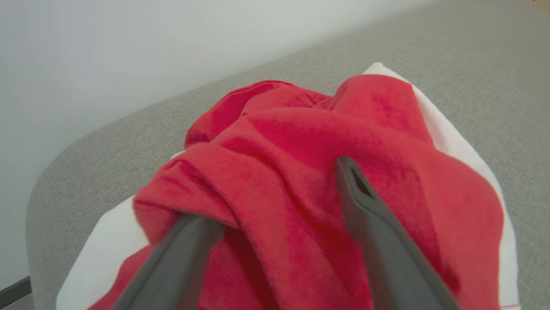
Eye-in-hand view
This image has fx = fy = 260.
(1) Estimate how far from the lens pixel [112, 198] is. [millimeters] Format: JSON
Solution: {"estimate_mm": 217}
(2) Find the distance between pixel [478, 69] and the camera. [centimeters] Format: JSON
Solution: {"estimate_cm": 31.3}
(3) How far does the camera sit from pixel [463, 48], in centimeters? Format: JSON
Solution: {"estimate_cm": 34.4}
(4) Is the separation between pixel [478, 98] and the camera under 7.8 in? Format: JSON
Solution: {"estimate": false}
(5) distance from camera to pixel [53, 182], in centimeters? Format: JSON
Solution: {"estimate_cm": 22.5}
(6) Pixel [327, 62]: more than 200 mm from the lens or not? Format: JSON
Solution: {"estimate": true}
